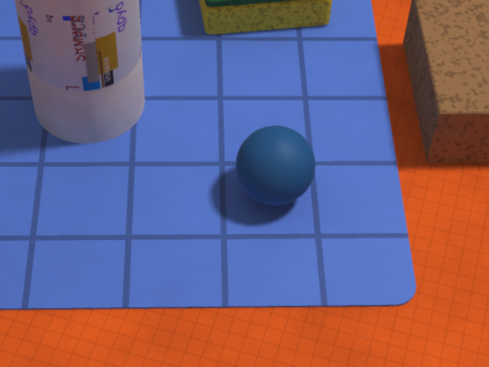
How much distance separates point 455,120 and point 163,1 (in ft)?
0.651

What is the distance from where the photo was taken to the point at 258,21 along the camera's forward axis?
0.608 m

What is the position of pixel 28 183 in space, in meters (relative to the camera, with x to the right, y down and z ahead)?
(-0.111, 0.000, 0.540)

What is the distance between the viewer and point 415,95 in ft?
1.914

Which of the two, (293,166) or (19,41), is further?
(19,41)

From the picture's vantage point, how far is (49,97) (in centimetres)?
53.7

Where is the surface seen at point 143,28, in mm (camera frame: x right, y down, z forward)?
(-59, -90, 614)

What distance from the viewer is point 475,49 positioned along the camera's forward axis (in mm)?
557

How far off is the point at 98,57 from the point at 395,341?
0.196 metres

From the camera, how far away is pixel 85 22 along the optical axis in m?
0.492

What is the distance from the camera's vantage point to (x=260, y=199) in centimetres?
51.9

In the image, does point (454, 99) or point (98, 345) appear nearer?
point (98, 345)

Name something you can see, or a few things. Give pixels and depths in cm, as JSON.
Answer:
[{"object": "ball", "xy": [275, 165], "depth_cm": 50.7}]

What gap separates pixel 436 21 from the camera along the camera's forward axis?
57.0 cm

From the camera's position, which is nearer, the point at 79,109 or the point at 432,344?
the point at 432,344

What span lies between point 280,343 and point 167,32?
21.3cm

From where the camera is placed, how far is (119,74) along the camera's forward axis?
1.734 ft
